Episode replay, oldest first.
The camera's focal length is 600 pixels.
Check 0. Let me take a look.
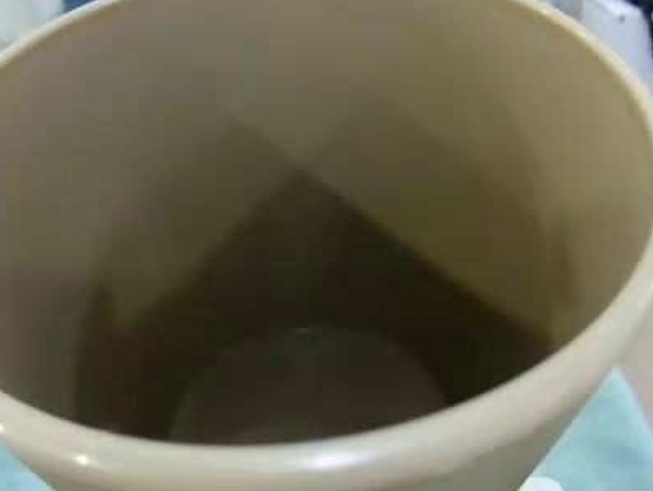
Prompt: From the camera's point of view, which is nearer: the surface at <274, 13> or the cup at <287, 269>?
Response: The surface at <274, 13>.

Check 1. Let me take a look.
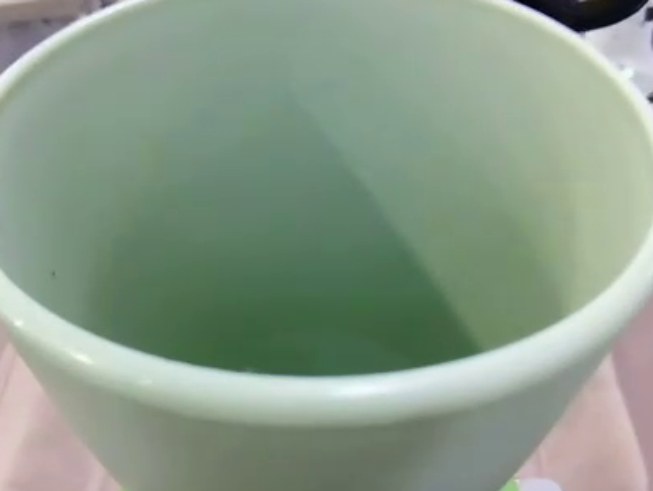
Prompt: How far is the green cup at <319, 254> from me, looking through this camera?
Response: ~136 mm.

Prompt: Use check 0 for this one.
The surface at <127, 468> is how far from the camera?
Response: ~43 mm.

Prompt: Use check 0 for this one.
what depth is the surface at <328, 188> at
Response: ~130 mm.

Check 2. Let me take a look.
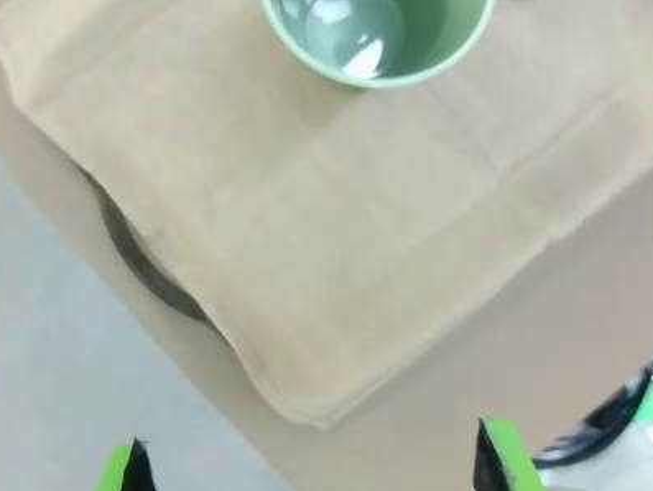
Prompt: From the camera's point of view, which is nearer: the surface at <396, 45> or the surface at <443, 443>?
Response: The surface at <396, 45>.

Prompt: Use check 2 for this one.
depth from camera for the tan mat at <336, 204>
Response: ~372 mm.

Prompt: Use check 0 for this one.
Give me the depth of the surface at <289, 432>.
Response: ~137 mm.

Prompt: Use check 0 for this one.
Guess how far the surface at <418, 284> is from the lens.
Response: ~136 mm.

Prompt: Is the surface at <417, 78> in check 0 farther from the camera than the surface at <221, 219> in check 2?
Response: No.

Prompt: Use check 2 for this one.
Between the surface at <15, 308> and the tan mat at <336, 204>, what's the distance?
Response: ~1174 mm.

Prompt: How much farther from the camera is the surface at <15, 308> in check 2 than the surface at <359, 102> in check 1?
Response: 1156 mm.

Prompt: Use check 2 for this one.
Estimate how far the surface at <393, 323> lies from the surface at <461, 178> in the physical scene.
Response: ~101 mm.

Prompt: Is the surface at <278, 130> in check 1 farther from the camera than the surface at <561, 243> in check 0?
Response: Yes.

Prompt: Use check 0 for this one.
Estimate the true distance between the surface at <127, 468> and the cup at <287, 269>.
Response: ~100 mm.

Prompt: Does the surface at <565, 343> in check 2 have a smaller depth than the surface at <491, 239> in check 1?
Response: No.

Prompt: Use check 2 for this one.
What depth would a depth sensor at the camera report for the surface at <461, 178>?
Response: ~371 mm.

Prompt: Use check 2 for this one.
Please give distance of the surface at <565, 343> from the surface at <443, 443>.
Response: ~114 mm.

